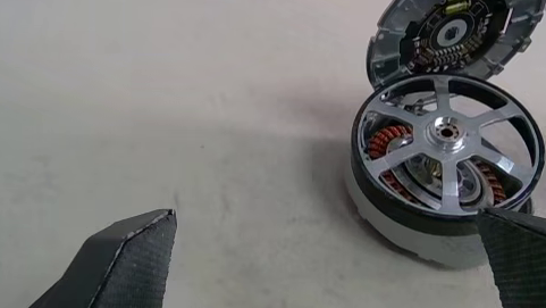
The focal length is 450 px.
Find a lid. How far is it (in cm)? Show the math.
Pixel: (470, 13)
Opposite edges: (379, 19), (543, 7)
Apparent size = sqrt((543 - 379)**2 + (19 - 7)**2) = 164 px
Physical size ~ 6.9 cm
Distance from the camera = focal length * physical size / apparent size = 450 * 6.9 / 164 = 18.9 cm
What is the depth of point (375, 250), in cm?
22.2
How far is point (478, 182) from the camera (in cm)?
19.1
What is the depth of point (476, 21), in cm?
19.8
